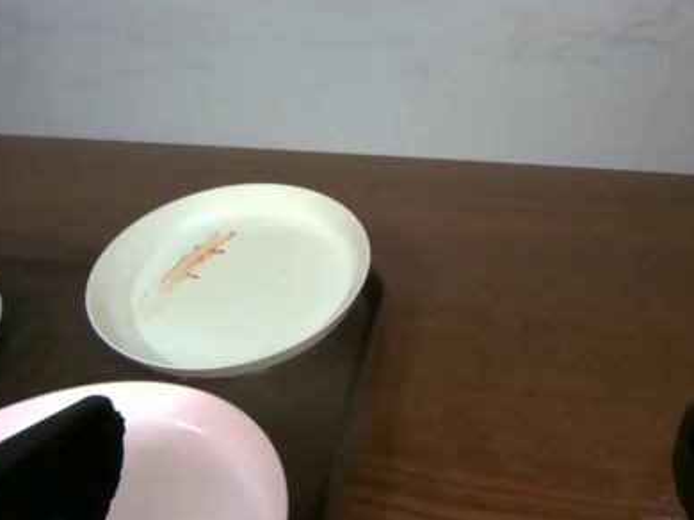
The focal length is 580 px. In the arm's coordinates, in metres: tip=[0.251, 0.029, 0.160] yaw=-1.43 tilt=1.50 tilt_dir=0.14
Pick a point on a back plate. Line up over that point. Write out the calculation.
Back plate: at (230, 276)
Going straight down, the gripper lands: below the image
Gap right in the image ≈ -0.120 m
Gap up in the image ≈ 0.271 m
Image right, in the arm's axes = (cos(yaw), sin(yaw)) = (cos(-1.43), sin(-1.43)) = (0.140, -0.990)
Image up, in the arm's axes = (-sin(yaw), cos(yaw)) = (0.990, 0.140)
Move = gap right * image right + gap up * image up = -0.120 * (0.140, -0.990) + 0.271 * (0.990, 0.140) = (0.251, 0.157) m
Target = tip + move = (0.251, 0.029) + (0.251, 0.157) = (0.502, 0.186) m
Length of the move = sqrt(0.251^2 + 0.157^2) = 0.296 m
Lined up to begin with (within 0.02 m)? 0.296 >= 0.02, so no
